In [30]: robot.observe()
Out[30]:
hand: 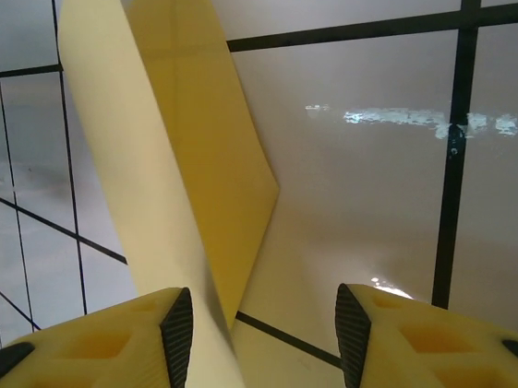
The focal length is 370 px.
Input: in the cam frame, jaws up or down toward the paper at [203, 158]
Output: Up.
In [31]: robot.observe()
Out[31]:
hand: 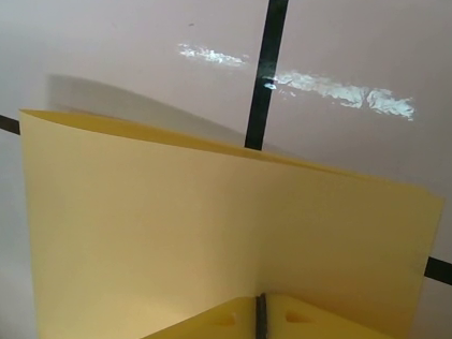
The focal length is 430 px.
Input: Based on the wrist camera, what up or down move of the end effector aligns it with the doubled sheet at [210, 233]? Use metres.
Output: 0.02 meters up.
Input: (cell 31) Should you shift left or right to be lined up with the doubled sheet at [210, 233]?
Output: Left.
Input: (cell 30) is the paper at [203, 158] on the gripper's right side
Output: No.
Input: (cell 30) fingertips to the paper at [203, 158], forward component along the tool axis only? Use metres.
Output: 0.06 meters.
